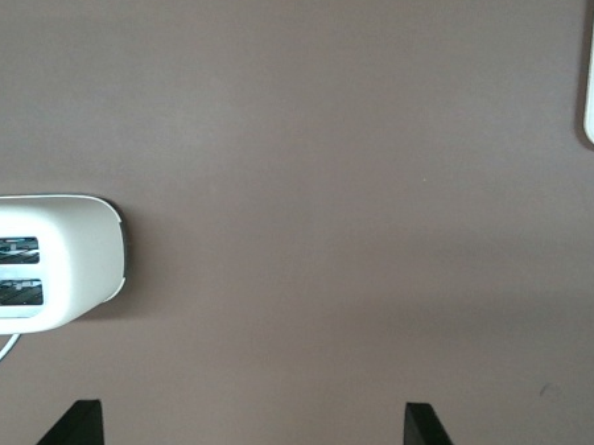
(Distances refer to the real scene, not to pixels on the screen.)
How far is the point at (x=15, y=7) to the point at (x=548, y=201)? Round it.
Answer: They're about 69 cm apart.
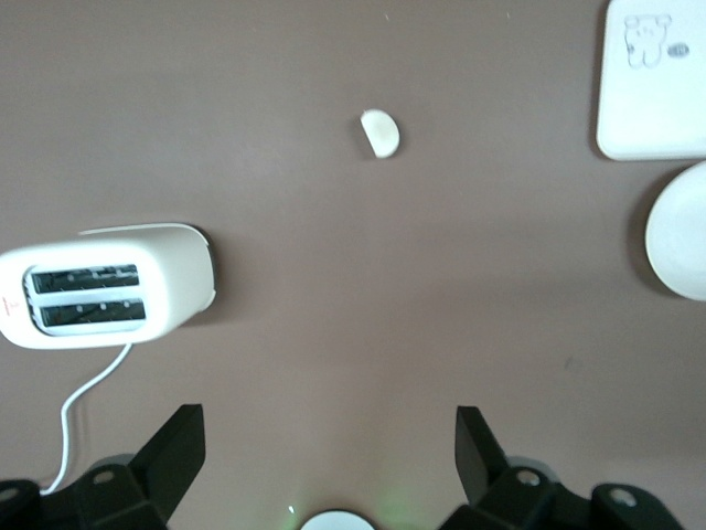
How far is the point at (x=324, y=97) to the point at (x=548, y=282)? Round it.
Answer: They're about 42 cm apart.
